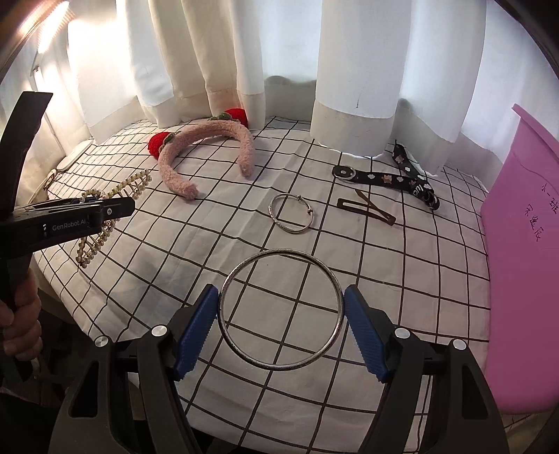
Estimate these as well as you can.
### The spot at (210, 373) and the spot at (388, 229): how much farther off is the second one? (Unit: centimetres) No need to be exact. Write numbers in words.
Eight centimetres

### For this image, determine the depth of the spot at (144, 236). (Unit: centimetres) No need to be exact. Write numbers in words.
Twenty-two centimetres

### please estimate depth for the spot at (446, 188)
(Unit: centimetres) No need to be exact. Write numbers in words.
Twenty-six centimetres

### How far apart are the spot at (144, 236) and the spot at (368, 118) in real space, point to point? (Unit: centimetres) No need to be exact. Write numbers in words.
Thirty-two centimetres

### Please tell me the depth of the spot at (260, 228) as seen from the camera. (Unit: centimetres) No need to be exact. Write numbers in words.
Twenty-two centimetres

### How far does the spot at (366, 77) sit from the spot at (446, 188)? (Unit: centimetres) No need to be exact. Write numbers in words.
Twenty-one centimetres

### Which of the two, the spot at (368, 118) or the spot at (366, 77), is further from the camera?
The spot at (368, 118)

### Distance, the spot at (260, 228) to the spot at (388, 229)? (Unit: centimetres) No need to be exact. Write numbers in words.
Fourteen centimetres

